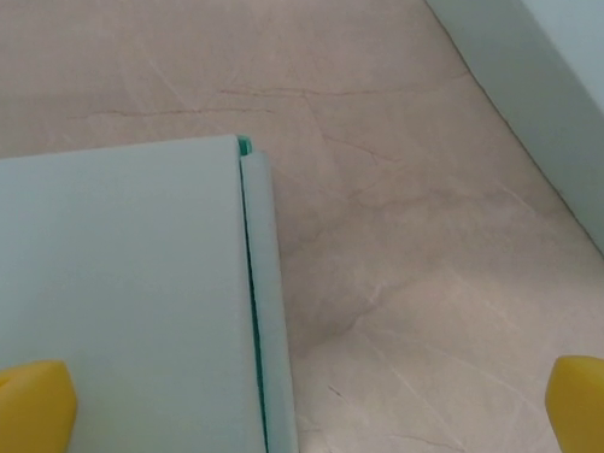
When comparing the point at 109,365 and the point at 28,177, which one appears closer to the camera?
the point at 109,365

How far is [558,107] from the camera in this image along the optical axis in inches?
5.38

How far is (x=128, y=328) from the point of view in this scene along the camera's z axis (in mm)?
101

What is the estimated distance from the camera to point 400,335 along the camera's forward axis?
16.2cm

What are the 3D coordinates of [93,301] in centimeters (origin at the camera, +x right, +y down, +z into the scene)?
(-4.6, 1.6, 10.4)

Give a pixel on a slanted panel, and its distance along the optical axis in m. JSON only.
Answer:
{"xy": [573, 47], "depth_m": 0.124}

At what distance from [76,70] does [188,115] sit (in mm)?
44

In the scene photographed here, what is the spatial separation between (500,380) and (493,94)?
97 mm

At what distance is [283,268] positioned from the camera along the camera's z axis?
0.536 feet

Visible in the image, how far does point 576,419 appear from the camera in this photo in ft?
0.281

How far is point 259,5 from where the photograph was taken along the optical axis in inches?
6.57

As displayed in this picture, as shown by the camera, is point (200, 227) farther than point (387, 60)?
No

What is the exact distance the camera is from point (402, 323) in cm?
16.2

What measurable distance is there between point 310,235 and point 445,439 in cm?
8.2

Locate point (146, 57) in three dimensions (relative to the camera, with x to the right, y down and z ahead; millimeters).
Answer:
(-56, -61, 167)

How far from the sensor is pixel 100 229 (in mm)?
112

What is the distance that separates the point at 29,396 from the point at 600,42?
15.5 cm

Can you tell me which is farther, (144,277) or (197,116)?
(197,116)
